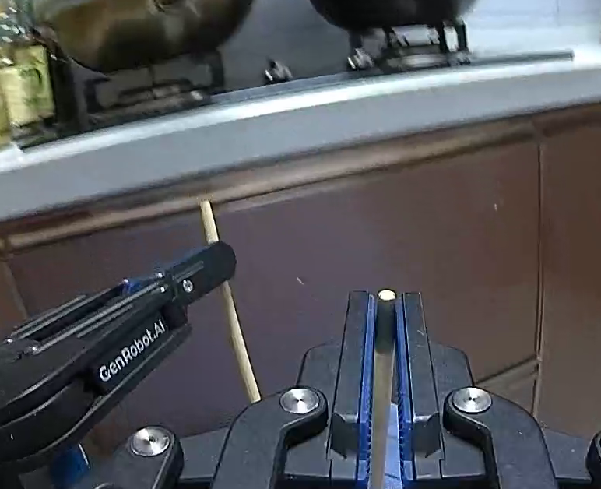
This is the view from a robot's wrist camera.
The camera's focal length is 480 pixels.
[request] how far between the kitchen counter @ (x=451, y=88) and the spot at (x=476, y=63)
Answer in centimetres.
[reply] 15.5 centimeters
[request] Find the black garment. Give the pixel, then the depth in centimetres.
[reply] Not in the image
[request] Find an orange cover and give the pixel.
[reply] Not in view
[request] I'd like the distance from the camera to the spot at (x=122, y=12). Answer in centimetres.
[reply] 51.6 centimeters
